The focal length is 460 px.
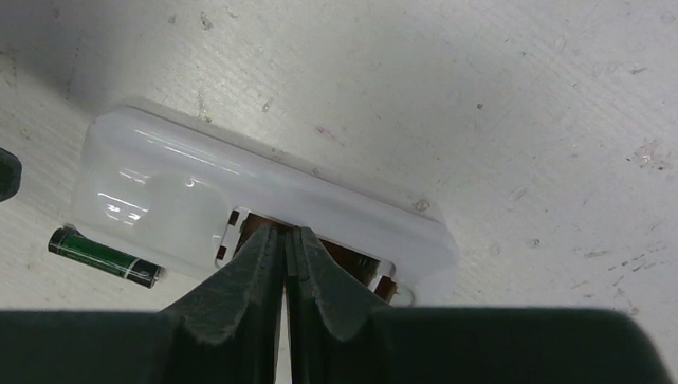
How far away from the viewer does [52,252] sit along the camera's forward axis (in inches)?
7.00

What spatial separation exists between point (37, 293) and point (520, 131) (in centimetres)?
20.2

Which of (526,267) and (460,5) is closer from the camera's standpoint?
(460,5)

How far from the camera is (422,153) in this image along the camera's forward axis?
160 mm

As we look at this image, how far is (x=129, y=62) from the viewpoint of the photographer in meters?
0.147

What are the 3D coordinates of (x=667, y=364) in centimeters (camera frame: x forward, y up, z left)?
(19.4, -6.7, -12.7)

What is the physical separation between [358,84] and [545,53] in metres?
0.058

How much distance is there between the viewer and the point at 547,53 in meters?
0.146

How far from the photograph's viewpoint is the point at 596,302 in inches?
7.20

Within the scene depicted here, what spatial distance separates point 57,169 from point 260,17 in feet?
0.316

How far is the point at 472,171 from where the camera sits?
162 mm

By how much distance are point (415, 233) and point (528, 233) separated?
0.045 meters

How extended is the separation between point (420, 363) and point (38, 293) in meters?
0.206

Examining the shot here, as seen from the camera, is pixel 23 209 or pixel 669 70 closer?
pixel 669 70

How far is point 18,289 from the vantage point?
186mm

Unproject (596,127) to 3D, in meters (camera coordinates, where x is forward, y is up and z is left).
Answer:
(0.156, 0.021, -0.082)

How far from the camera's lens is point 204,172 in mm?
143

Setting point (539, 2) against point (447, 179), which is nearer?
point (539, 2)

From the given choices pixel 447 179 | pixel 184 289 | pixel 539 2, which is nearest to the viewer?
pixel 539 2

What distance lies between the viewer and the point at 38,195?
0.167 metres

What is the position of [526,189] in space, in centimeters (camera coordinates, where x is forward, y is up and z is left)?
(16.5, 0.1, -6.4)

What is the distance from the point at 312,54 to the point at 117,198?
0.080 meters

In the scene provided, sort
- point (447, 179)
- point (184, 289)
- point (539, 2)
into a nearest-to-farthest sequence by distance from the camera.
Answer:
point (539, 2)
point (447, 179)
point (184, 289)
